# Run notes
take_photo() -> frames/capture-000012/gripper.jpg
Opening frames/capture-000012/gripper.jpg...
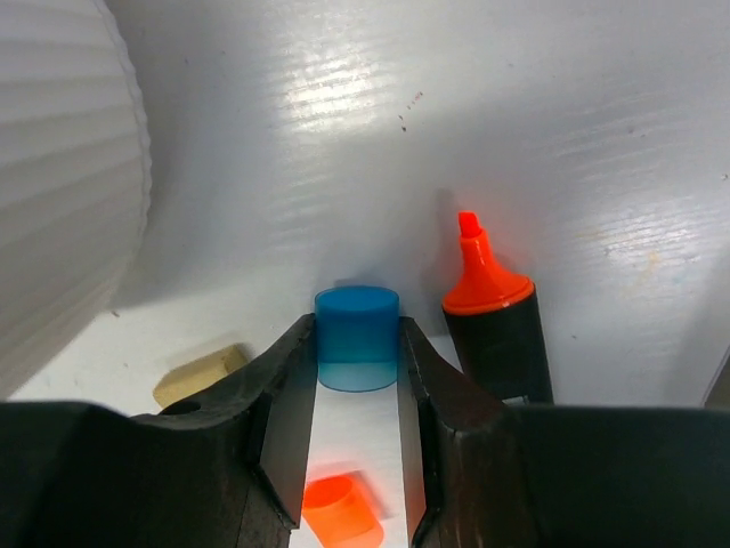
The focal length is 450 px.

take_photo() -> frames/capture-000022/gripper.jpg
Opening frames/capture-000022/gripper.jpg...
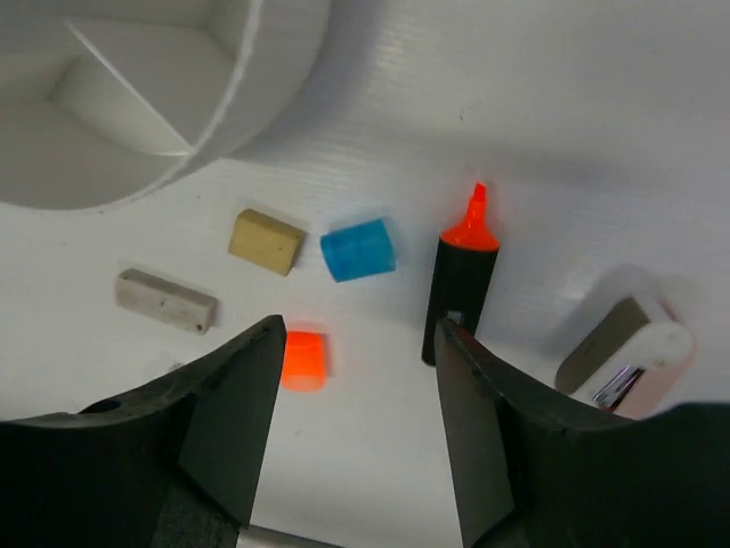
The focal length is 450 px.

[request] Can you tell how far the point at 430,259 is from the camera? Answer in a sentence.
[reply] The point at 430,259 sits about 223 mm away.
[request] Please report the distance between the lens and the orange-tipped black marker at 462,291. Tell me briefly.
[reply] 213 mm.
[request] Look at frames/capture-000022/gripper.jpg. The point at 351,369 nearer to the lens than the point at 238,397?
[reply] No.
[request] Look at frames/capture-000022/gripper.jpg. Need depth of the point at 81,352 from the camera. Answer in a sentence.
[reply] I'd say 287 mm.
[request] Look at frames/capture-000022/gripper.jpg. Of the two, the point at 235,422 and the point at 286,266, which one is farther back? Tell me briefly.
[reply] The point at 286,266, I'd say.
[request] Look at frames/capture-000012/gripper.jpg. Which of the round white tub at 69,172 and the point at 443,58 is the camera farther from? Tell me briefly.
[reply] the point at 443,58
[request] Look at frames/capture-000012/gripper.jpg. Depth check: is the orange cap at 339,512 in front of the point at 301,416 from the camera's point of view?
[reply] No.
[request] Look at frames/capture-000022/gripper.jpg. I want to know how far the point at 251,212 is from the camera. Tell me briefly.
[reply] Close to 222 mm.
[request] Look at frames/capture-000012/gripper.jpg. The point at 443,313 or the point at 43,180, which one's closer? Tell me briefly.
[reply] Looks like the point at 43,180.
